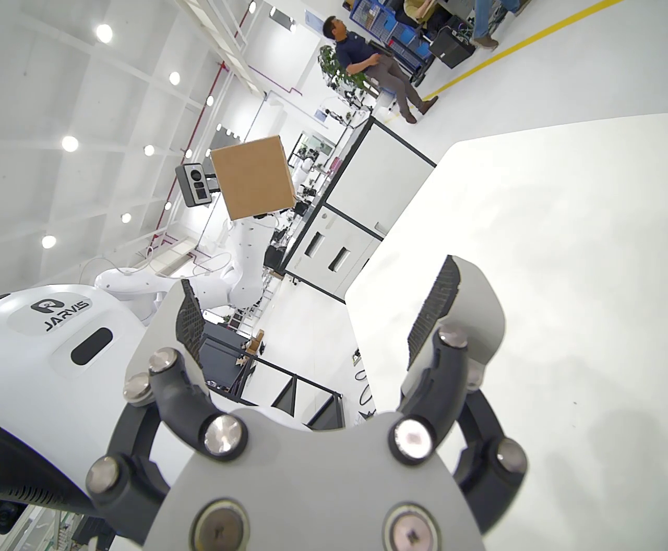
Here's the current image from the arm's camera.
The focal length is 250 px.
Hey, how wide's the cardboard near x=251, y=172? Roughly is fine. 0.08m
